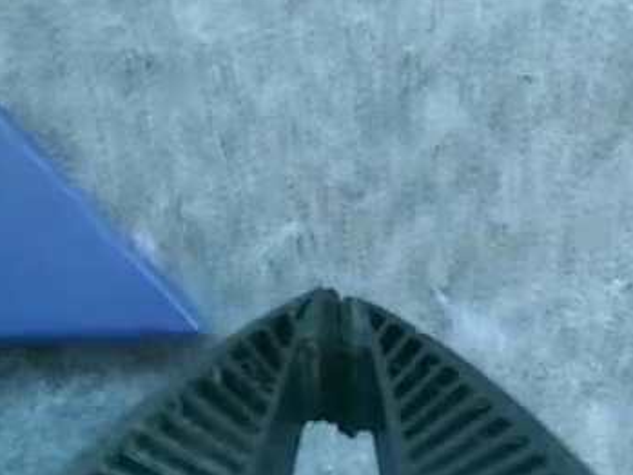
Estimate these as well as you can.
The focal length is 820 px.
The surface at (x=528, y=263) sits 15.8cm from the camera.
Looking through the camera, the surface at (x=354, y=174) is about 16.5cm away.
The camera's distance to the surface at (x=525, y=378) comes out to 15.3cm.
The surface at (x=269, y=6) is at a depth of 17.6cm.
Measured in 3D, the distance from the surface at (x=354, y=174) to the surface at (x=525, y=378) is 5.1cm.
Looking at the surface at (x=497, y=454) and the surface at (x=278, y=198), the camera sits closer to the surface at (x=497, y=454).
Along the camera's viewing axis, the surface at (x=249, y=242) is 16.4cm out.
